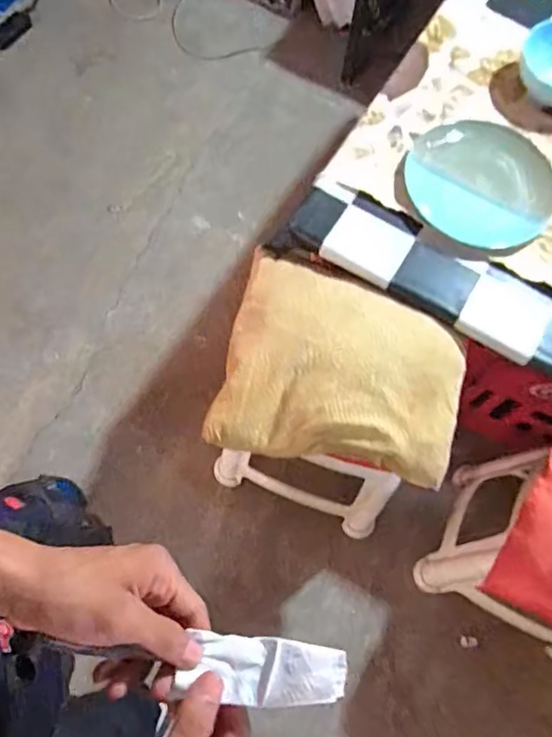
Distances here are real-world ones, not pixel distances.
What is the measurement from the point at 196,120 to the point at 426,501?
1.214 metres

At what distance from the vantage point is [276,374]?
0.875 metres

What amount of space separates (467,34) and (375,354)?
698 mm

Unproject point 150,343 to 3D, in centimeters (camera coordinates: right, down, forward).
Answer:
(-31.5, -5.8, 144.3)

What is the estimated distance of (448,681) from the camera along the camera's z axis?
115.9 centimetres

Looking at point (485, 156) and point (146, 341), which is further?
point (146, 341)

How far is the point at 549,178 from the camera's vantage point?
102.0cm

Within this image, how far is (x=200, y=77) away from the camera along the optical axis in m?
1.762

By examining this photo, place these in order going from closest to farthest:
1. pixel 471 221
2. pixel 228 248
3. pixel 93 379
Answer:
pixel 471 221 → pixel 93 379 → pixel 228 248

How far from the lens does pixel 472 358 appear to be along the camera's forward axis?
1063mm

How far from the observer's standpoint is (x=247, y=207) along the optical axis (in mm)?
1624

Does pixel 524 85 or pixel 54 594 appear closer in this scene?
pixel 54 594

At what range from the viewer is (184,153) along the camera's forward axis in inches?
65.33

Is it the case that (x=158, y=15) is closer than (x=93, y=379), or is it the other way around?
(x=93, y=379)

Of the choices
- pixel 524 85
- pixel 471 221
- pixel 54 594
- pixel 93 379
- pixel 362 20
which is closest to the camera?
pixel 54 594

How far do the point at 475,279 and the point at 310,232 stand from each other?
281mm

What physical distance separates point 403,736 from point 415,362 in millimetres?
811

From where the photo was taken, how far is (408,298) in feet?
3.080

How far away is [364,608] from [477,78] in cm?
109.3

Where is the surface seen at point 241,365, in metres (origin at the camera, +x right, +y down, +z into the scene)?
(-0.054, -0.001, 0.881)

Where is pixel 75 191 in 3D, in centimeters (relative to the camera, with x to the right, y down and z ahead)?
(-55.0, -47.5, 161.2)

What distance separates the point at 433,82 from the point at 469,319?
47.0cm

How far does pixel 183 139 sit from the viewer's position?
1661 mm
